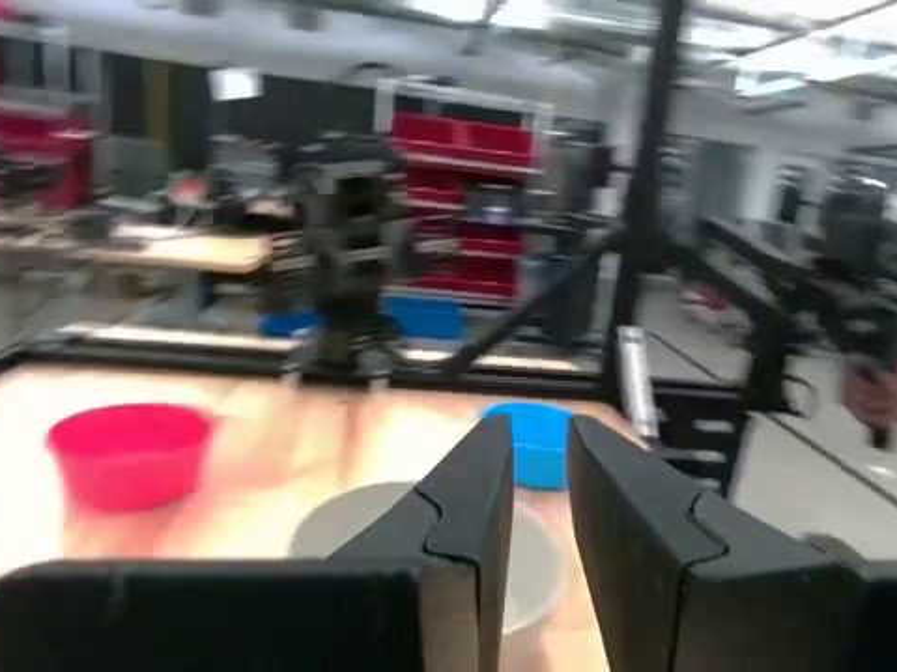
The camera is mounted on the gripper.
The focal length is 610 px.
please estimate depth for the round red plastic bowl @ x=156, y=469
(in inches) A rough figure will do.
18 in
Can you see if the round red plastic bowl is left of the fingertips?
yes
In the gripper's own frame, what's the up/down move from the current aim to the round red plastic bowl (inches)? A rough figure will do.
8 in down
